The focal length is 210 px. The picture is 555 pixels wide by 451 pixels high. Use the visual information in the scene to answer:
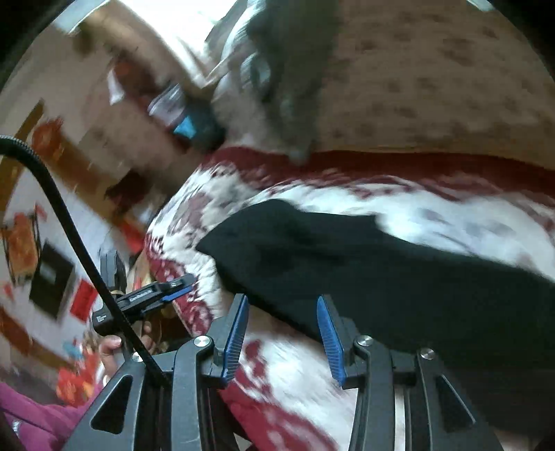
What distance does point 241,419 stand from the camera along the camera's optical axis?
193 mm

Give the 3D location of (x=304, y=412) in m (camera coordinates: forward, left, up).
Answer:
(0.165, -0.024, -0.167)

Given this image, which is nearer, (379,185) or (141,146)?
(379,185)

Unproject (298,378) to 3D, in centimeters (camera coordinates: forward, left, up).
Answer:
(19.4, -2.0, -14.1)

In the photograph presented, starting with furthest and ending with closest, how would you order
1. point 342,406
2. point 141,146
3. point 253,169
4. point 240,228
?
point 141,146
point 253,169
point 240,228
point 342,406

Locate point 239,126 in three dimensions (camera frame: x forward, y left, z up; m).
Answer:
(0.717, 0.156, 0.458)

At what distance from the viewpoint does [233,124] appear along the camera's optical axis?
75.4 cm

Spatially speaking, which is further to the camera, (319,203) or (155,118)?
(155,118)

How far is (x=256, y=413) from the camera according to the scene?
191 millimetres

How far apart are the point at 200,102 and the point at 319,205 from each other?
1.01 metres

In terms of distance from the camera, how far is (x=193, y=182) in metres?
0.72

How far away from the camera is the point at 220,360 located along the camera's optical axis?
0.07 meters

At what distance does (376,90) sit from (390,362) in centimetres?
43.4

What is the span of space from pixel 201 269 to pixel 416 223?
450mm

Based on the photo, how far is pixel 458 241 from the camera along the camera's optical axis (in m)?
0.16

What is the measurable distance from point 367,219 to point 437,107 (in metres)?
0.25

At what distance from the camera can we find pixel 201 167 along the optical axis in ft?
2.56

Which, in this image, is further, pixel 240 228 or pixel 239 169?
pixel 239 169

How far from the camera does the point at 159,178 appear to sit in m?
1.41

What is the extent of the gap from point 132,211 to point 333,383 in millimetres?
1589

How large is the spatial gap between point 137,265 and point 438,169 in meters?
1.52

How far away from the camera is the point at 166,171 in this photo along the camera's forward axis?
4.624ft

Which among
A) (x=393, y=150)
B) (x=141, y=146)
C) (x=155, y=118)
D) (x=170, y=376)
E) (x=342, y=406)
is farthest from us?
(x=141, y=146)
